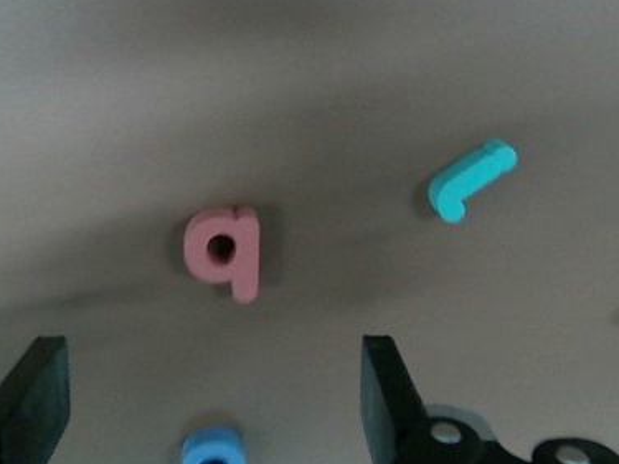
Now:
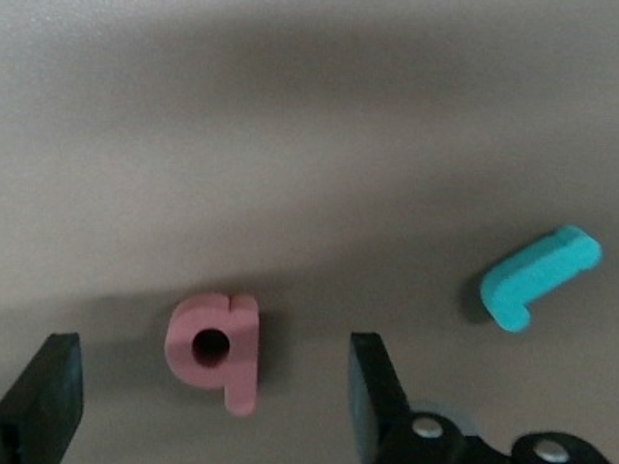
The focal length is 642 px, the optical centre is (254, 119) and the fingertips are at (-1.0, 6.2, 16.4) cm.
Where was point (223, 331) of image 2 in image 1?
[230, 236]
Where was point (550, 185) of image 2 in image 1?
[478, 106]
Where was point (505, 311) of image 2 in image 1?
[447, 207]
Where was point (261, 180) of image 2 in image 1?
[248, 105]
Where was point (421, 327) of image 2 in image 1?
[384, 223]
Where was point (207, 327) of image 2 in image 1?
[217, 234]
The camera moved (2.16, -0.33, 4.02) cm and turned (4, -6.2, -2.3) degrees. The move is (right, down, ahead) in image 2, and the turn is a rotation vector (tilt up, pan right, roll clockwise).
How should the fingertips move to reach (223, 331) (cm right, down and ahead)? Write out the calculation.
In image 1: (230, 236)
Lens distortion: small
With the camera's turn undone = (230, 236) rotated by (-4, 6.2, 2.3) degrees = (294, 284)
Parallax in x = 294 - 223 = 71 px
Pixels from centre = 294 - 254 = 40 px
Depth = (focal length * move right - pixels from centre * move ahead) / parallax = (642 * 2.16 - 40 * 4.02) / 71 = (1386.72 - 160.8) / 71 = 1225.92 / 71 = 17.3 cm
Right of the camera = (x - centre x) * depth / focal length = (223 - 254) * 17.3 / 642 = -0.8 cm
Down from the camera = (y - centre y) * depth / focal length = (331 - 119) * 17.3 / 642 = 5.7 cm
Offset = (right, down, depth) - fingertips = (-0.8, 5.7, 17.3) - (-1.0, 6.2, 16.4) = (0.2, -0.5, 0.9) cm
Would the fingertips close on that exact spot? maybe
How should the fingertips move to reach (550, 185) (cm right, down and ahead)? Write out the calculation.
In image 1: (478, 106)
Lens distortion: small
With the camera's turn undone = (478, 106) rotated by (-4, 6.2, 2.3) degrees = (559, 162)
Parallax in y = 162 - 185 = -23 px
Pixels from centre = 162 - 119 = 43 px
Depth = (focal length * move down - pixels from centre * move ahead) / parallax = (642 * (-0.33) - 43 * 4.02) / (-23) = (-211.86 - 172.86) / (-23) = -384.72 / (-23) = 16.7 cm
Right of the camera = (x - centre x) * depth / focal length = (550 - 254) * 16.7 / 642 = 7.7 cm
Down from the camera = (y - centre y) * depth / focal length = (185 - 119) * 16.7 / 642 = 1.7 cm
Offset = (right, down, depth) - fingertips = (7.7, 1.7, 16.7) - (-1.0, 6.2, 16.4) = (8.7, -4.5, 0.3) cm
Would the fingertips close on that exact spot? no
